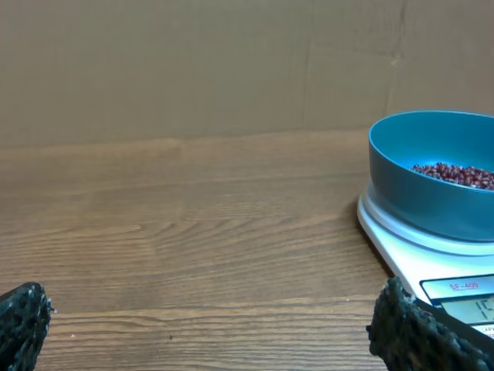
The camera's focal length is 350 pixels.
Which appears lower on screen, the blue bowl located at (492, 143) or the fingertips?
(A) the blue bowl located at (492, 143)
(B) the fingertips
B
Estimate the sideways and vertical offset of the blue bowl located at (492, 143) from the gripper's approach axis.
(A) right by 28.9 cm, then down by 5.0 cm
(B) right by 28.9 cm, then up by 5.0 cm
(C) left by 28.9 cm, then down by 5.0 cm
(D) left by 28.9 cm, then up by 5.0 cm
A
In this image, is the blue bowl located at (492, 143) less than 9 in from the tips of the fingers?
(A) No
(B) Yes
A
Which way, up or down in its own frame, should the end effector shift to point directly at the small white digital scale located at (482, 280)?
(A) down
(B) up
A
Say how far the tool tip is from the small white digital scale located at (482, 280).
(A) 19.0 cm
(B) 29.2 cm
B
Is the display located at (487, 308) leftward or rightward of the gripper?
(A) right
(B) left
A
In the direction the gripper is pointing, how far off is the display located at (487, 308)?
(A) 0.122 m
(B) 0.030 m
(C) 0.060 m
A
